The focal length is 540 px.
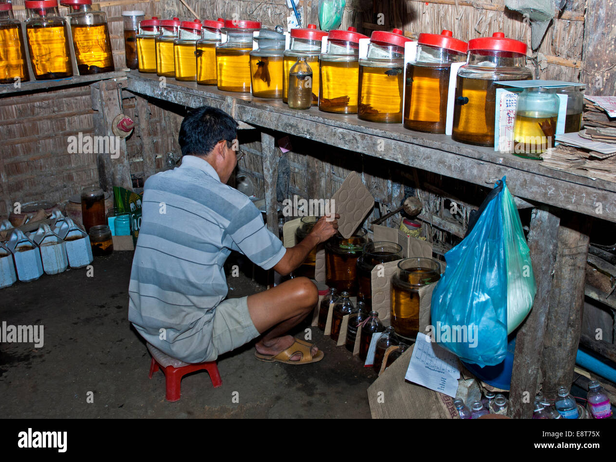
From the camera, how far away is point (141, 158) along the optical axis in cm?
581

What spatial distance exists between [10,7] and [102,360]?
3.01 meters

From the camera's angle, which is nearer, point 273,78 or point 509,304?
point 509,304

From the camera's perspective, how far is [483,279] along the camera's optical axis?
1.99m

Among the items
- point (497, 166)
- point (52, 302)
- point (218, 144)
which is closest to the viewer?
point (497, 166)

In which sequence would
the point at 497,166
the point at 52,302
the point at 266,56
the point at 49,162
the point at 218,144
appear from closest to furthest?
the point at 497,166
the point at 218,144
the point at 266,56
the point at 52,302
the point at 49,162

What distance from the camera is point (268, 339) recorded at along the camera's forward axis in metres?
3.16

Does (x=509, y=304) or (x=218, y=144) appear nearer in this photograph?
(x=509, y=304)

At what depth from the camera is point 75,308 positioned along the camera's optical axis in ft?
12.5

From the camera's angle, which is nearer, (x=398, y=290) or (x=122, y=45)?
(x=398, y=290)

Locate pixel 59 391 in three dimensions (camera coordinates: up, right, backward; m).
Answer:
(-0.88, -1.35, -2.92)

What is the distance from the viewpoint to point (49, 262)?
4315mm

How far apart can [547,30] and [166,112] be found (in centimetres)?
423

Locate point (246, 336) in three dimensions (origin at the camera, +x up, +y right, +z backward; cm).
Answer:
(-54, -31, -275)

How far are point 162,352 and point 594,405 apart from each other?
2.12m

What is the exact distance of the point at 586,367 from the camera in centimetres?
277

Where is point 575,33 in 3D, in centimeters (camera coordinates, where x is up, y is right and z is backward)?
(84, 114, -228)

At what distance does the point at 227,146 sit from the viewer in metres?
2.68

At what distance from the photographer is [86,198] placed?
4968 mm

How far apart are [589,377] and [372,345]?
113 centimetres

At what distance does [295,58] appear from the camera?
310 cm

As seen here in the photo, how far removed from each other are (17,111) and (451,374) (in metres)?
4.40

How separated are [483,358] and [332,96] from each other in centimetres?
158
